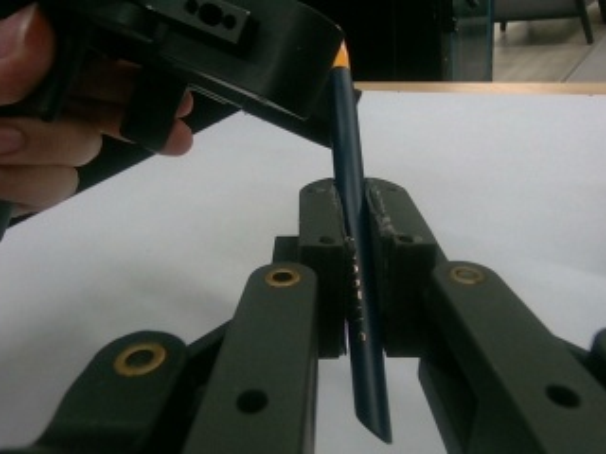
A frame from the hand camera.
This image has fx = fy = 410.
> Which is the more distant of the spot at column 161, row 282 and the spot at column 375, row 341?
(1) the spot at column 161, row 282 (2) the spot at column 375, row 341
1
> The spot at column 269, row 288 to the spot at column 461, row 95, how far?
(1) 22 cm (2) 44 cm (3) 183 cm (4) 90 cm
2
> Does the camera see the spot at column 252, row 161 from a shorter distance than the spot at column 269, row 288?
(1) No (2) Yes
1
